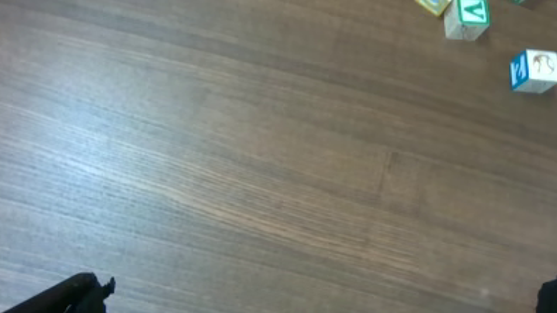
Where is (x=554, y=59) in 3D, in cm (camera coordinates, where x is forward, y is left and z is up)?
(38.4, -25.0, 8.7)

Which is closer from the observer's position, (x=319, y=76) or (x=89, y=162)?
(x=89, y=162)

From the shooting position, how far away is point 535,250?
1.220 ft

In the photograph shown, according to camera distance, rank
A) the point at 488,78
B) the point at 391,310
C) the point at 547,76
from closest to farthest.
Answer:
1. the point at 391,310
2. the point at 547,76
3. the point at 488,78

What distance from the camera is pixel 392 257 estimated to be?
0.367 meters

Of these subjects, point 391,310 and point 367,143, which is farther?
point 367,143

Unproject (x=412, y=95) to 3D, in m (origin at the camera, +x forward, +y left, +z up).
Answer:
(0.403, -0.122, 0.056)

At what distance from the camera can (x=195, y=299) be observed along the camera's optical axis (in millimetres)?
355

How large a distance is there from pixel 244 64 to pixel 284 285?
189 millimetres

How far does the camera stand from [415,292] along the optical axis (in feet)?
1.184

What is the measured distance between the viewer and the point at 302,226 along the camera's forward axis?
1.217ft

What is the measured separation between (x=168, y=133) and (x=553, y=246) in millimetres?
341

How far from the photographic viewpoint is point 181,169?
0.379 m

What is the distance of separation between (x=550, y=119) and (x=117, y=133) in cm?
38.5

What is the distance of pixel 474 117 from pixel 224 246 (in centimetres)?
24.6

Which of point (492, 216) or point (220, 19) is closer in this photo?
point (492, 216)

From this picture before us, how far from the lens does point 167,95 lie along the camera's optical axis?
39.4 cm

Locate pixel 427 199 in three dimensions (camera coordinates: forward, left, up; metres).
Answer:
(0.380, -0.128, -0.037)

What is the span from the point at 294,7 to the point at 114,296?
0.929ft

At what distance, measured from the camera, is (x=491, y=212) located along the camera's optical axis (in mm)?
379

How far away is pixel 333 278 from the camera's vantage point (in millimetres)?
362

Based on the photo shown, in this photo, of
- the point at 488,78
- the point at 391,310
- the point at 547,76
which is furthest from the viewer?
the point at 488,78

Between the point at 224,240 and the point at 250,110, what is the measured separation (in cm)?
10.9
